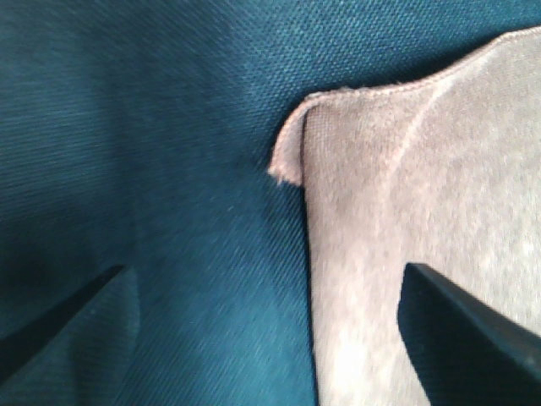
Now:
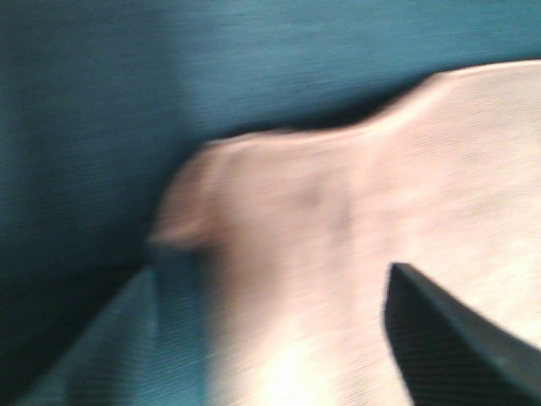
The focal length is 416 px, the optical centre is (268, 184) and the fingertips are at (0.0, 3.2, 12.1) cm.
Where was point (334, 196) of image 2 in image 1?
[397, 143]
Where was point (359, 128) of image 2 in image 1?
[424, 83]
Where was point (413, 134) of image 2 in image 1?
[469, 90]
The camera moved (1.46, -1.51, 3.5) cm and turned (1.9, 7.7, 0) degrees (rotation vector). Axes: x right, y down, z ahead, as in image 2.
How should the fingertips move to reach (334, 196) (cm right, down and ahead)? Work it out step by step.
Match in image 1: (397, 143)
Lens distortion: small
Corrected for the turn = (397, 143) rotated by (-1.9, -7.7, 0) degrees = (338, 158)
Disparity in y = 158 - 196 = -38 px
Pixels from centre = 158 - 184 = -26 px
Depth = (focal length · move down - pixels from centre · move ahead) / disparity = (416 · (-1.51) - (-26) · 3.5) / (-38) = (-628.16 - (-91)) / (-38) = -537.16 / (-38) = 14.1 cm
Right of the camera = (x - centre x) · depth / focal length = (334 - 268) · 14.1 / 416 = 2.2 cm
Down from the camera = (y - centre y) · depth / focal length = (196 - 184) · 14.1 / 416 = 0.4 cm
Offset = (right, down, depth) - fingertips = (2.2, 0.4, 14.1) - (0.0, 3.2, 12.1) = (2.2, -2.8, 2.0) cm
If I closed now, would that point be between the fingertips? no
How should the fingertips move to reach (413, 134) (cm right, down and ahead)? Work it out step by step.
Match in image 1: (469, 90)
Lens distortion: small
Corrected for the turn = (469, 90) rotated by (-1.9, -7.7, 0) degrees = (403, 109)
Disparity in y = 109 - 134 = -25 px
Pixels from centre = 109 - 184 = -75 px
Depth = (focal length · move down - pixels from centre · move ahead) / disparity = (416 · (-1.51) - (-75) · 3.5) / (-25) = (-628.16 - (-262.5)) / (-25) = -365.66 / (-25) = 14.6 cm
Right of the camera = (x - centre x) · depth / focal length = (413 - 268) · 14.6 / 416 = 5.1 cm
Down from the camera = (y - centre y) · depth / focal length = (134 - 184) · 14.6 / 416 = -1.8 cm
Offset = (right, down, depth) - fingertips = (5.1, -1.8, 14.6) - (0.0, 3.2, 12.1) = (5.1, -5.0, 2.5) cm
If I closed now, would that point be between the fingertips? no
